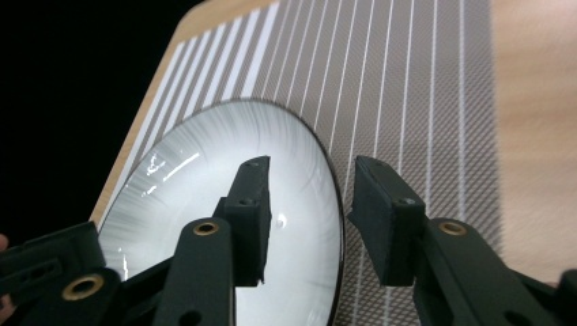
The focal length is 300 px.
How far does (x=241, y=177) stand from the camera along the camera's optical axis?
3.51 inches

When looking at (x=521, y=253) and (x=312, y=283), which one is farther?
(x=312, y=283)

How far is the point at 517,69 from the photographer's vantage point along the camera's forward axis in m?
0.128

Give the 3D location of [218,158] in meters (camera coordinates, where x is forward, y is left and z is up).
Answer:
(0.199, 0.047, 0.003)

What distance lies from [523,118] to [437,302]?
9.4 centimetres

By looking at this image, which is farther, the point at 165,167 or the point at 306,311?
the point at 165,167

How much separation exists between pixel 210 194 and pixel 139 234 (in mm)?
59

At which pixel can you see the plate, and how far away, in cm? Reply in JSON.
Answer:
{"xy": [204, 184], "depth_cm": 20.1}

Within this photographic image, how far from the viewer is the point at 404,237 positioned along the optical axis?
7.4 centimetres

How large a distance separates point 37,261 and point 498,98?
226mm

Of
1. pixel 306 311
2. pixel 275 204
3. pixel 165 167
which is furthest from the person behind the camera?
pixel 165 167

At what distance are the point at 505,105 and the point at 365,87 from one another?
0.068 meters

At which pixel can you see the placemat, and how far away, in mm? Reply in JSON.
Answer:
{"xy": [408, 82], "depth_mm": 155}

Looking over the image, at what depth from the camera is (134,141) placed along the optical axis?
0.993 ft

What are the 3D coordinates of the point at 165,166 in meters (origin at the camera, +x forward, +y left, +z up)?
(0.210, 0.087, -0.003)

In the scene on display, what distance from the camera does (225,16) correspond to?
308 millimetres

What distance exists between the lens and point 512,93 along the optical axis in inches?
4.93

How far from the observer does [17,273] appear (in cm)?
13.6

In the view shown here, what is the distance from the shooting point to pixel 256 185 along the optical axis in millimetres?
84
